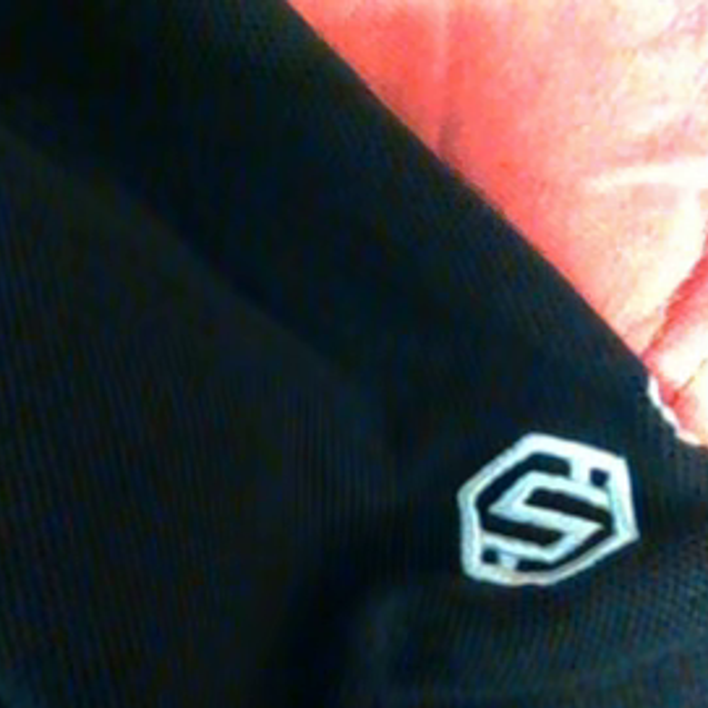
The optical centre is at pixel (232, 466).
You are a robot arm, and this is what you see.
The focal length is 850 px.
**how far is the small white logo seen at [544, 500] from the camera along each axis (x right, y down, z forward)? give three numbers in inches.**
(1.3, 0.1, 3.5)

